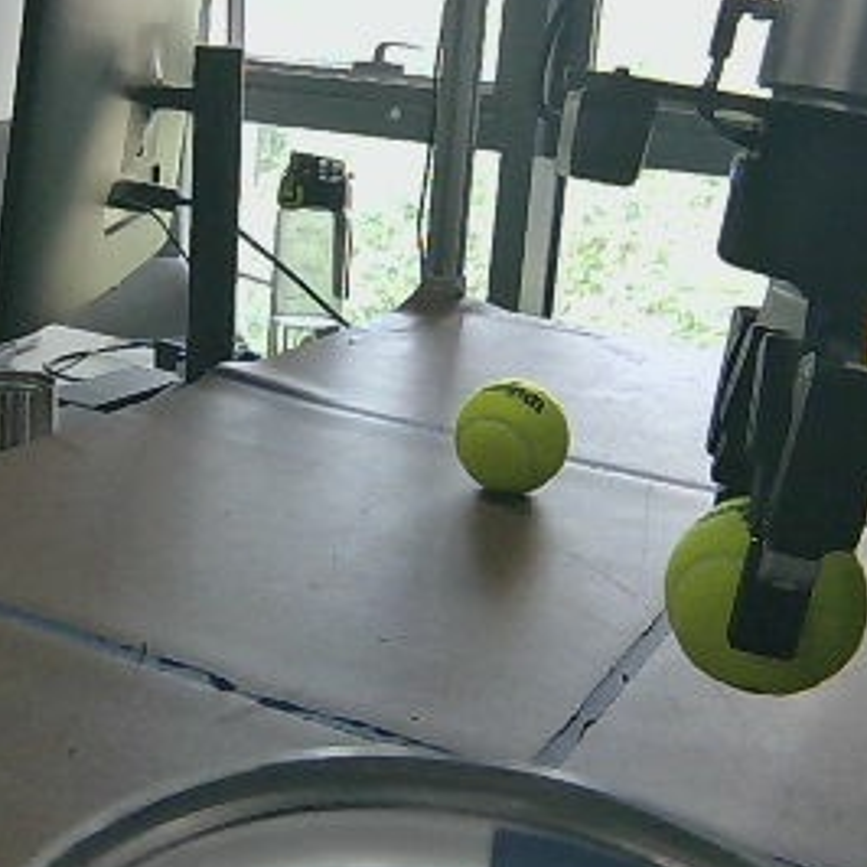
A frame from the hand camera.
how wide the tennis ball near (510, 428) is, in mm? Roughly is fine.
approx. 65 millimetres
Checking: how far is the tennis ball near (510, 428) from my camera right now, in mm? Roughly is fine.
approx. 866 millimetres
